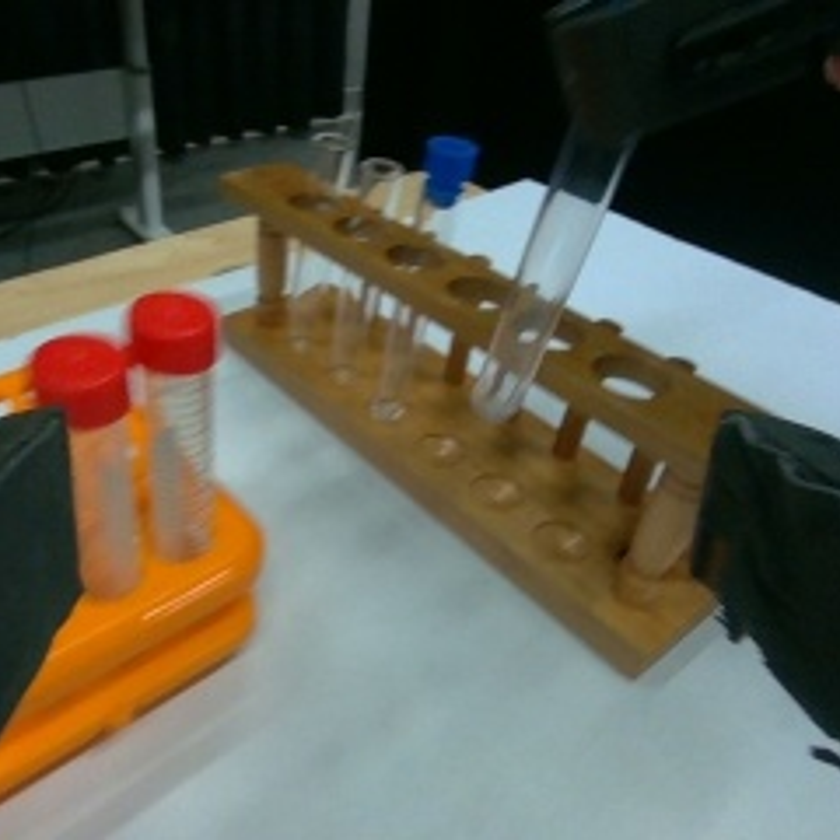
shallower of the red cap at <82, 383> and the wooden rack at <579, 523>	red cap
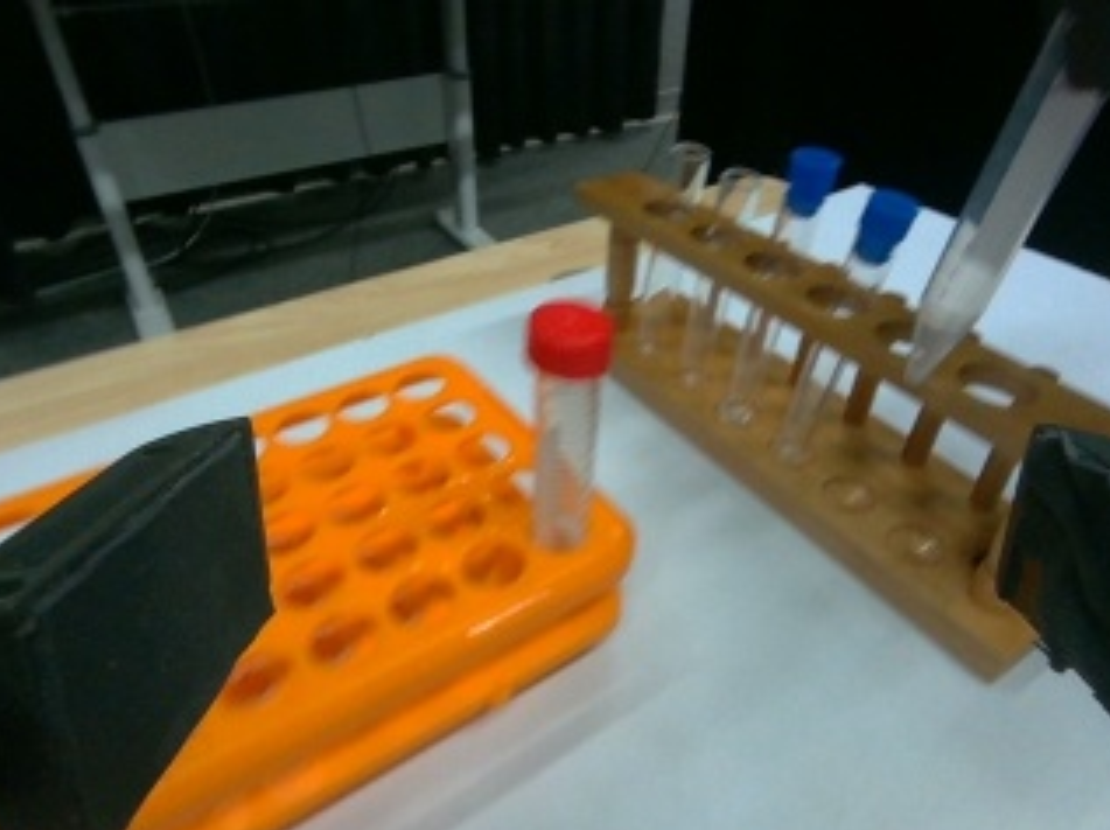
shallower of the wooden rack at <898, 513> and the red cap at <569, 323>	red cap
